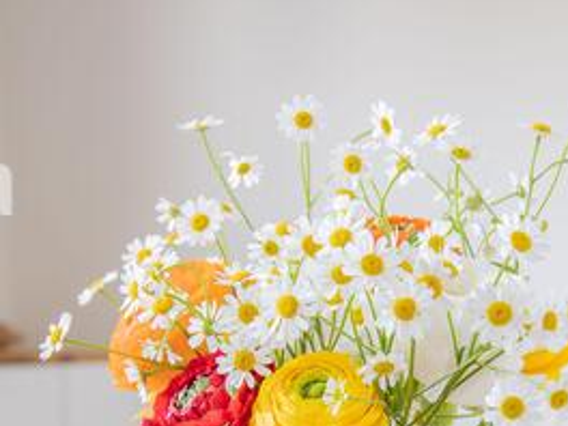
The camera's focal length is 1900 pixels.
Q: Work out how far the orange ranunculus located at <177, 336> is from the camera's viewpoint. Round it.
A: 99 cm or so.
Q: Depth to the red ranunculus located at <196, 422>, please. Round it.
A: 96 cm, roughly.
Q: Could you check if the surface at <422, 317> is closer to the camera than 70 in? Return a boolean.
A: true
